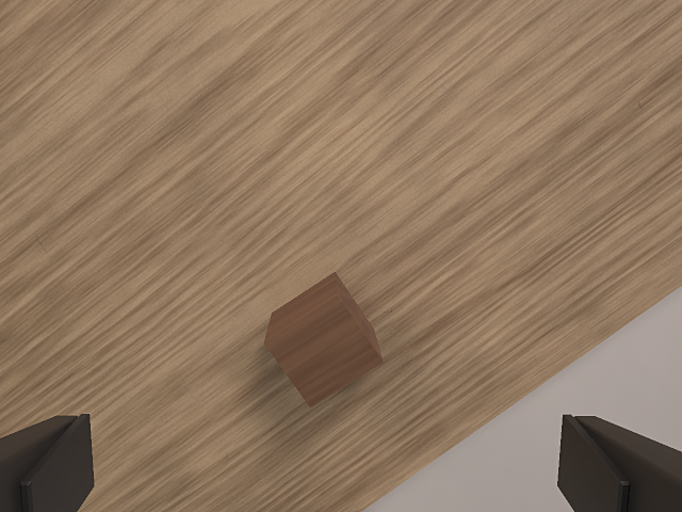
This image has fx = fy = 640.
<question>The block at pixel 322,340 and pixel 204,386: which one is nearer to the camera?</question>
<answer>block at pixel 322,340</answer>
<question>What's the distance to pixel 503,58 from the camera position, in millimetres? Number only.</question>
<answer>250</answer>
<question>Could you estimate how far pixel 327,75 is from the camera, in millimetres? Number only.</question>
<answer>249</answer>
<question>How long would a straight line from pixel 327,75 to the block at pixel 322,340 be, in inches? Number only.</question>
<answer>4.0</answer>
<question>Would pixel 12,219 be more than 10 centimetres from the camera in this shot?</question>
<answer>Yep.</answer>
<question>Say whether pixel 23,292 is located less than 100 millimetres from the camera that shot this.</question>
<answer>Nope.</answer>
